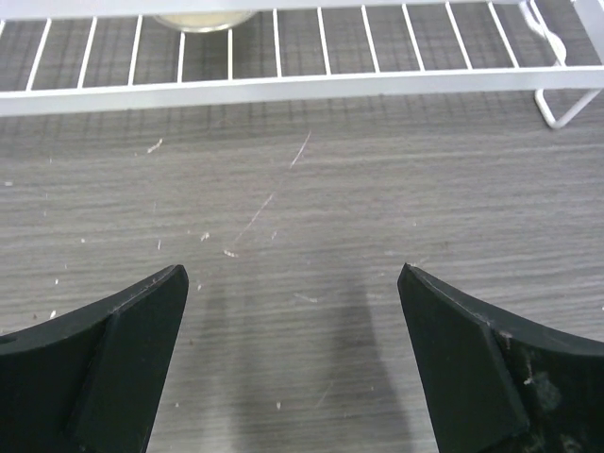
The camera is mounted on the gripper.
Q: How far away from the viewer does the spot at <105, 92> sit (cm)? Reply in plain English.
A: Estimated at 17.7 centimetres.
Q: How far away from the viewer does the spot at <492, 369> sit (cm)? Reply in plain English.
A: Estimated at 7.9 centimetres.
Q: How far away from the viewer does the spot at <346, 344> sit (cm)? Reply in plain English.
A: Estimated at 18.6 centimetres.
Q: How far away from the viewer does the spot at <385, 329> sit (cm)? Reply in plain English.
A: Estimated at 18.9 centimetres.
